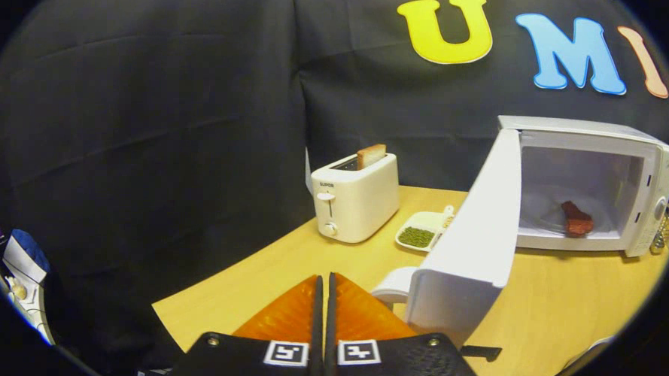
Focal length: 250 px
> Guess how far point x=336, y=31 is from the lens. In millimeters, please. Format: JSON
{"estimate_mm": 761}
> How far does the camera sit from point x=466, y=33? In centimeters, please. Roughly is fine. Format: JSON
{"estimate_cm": 54}
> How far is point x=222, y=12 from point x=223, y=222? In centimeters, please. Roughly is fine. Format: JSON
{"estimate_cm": 85}
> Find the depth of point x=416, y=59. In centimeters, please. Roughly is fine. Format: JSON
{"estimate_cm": 67}
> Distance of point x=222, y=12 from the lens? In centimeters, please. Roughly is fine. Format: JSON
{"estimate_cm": 56}
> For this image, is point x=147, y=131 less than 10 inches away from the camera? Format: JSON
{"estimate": false}
